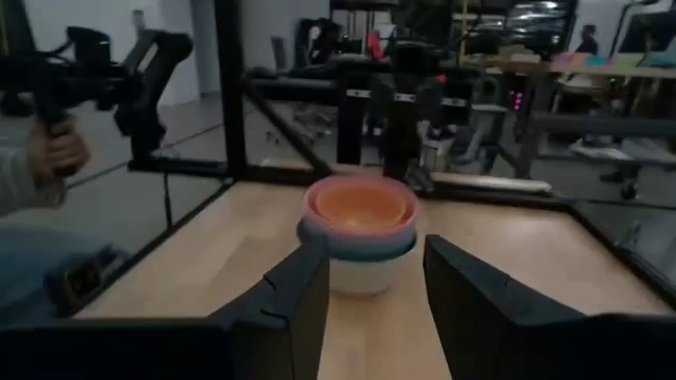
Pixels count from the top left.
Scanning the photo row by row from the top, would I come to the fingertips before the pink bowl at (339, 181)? no
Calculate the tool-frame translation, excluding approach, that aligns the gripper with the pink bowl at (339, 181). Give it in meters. left by 0.013 m, down by 0.105 m
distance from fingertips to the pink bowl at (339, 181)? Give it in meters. 0.390 m
